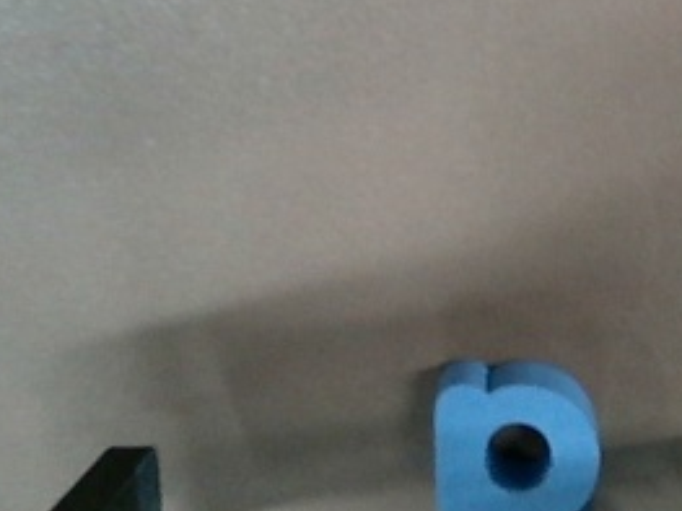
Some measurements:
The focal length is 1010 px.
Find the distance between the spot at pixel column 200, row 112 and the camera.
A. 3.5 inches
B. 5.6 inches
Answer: B.
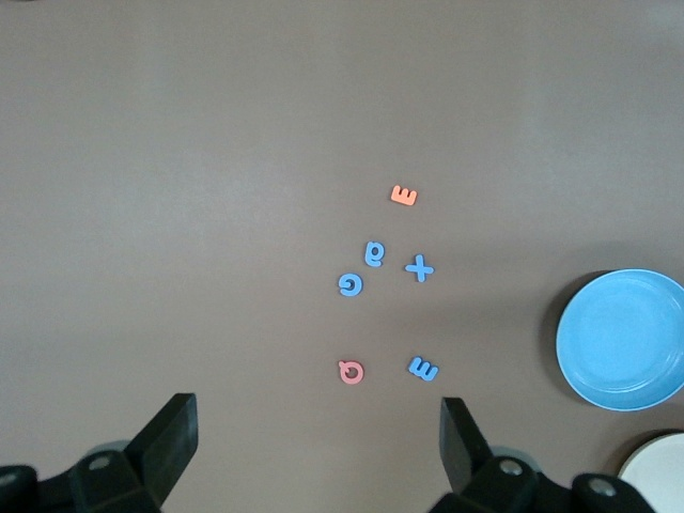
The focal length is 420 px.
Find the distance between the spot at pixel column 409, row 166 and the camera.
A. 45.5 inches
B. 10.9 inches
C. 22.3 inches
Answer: C.
